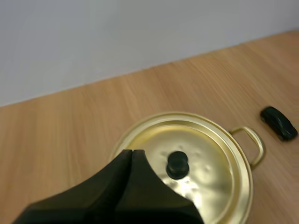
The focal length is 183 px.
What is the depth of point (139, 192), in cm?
6.4
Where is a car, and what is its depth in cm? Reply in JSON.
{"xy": [279, 122], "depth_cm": 31.0}
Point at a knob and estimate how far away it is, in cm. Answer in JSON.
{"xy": [177, 164], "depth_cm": 21.0}
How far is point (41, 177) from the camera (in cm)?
30.0
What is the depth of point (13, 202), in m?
0.279
